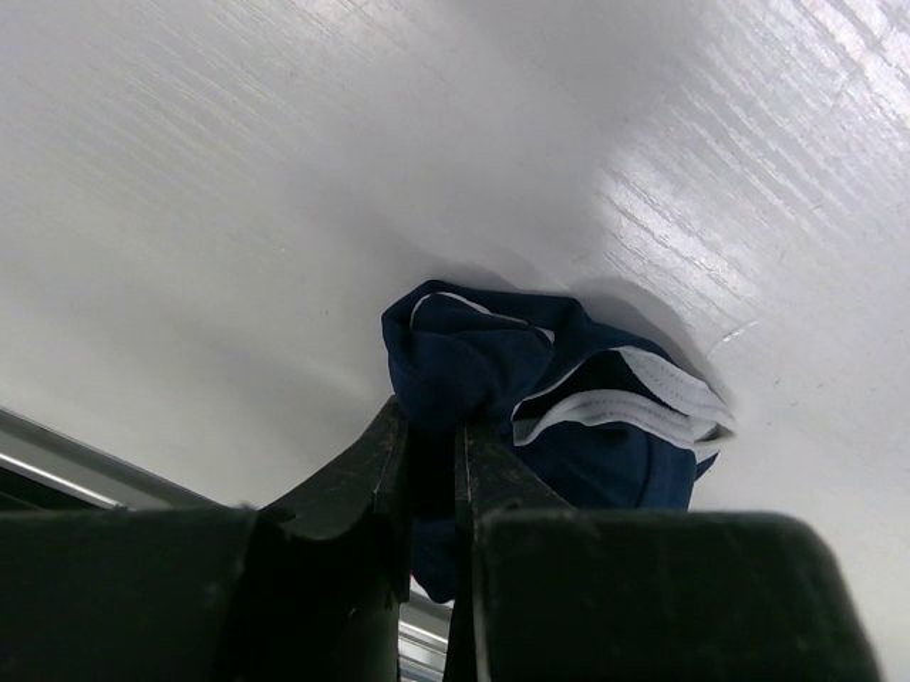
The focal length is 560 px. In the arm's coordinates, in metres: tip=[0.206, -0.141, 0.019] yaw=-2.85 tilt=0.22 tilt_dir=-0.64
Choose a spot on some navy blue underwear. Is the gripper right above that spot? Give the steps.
Navy blue underwear: pixel (583, 426)
Going straight down, the gripper lands at: (444, 375)
Error right in the picture ≈ 0.039 m
Error up in the picture ≈ -0.005 m
Picture right, in the arm's axes = (cos(yaw), sin(yaw)) = (cos(-2.85), sin(-2.85)) = (-0.958, -0.287)
Picture up, in the arm's axes = (-sin(yaw), cos(yaw)) = (0.287, -0.958)
Move = error right × picture right + error up × picture up = 0.039 × (-0.958, -0.287) + (-0.005) × (0.287, -0.958) = (-0.039, -0.006) m
Target = tip + move = (0.206, -0.141) + (-0.039, -0.006) = (0.167, -0.147) m
Length of the move = √((-0.039)² + (-0.006)²) = 0.039 m
Lined up (within 0.02 m)? 0.039 ≥ 0.02, so no
